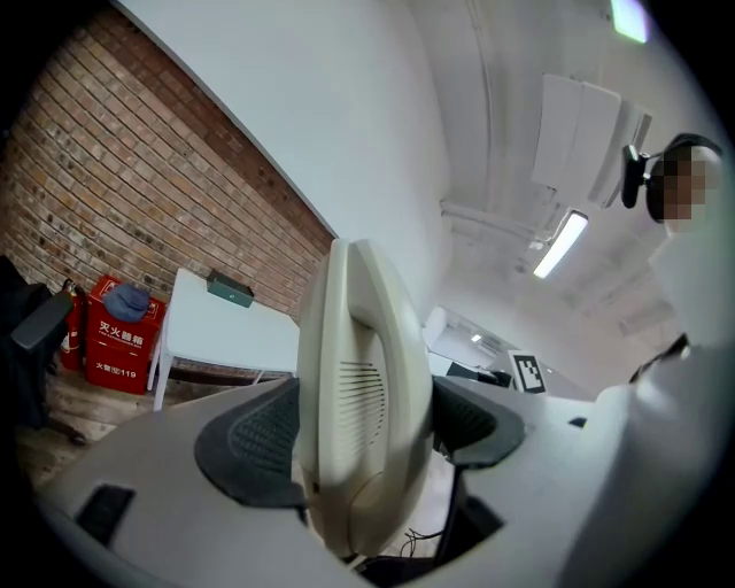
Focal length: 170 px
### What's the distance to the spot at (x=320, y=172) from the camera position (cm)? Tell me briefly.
The distance from the camera to the spot at (x=320, y=172) is 81.5 cm.

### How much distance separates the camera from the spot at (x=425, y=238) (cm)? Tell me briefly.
The spot at (x=425, y=238) is at a depth of 209.8 cm.

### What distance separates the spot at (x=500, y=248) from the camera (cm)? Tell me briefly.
The depth of the spot at (x=500, y=248) is 235.5 cm.

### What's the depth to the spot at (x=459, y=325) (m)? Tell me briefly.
Seen from the camera, the spot at (x=459, y=325) lies at a depth of 4.640 m.

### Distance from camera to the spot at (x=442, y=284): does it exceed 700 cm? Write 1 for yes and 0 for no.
0

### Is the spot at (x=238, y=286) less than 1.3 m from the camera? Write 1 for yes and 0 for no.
1

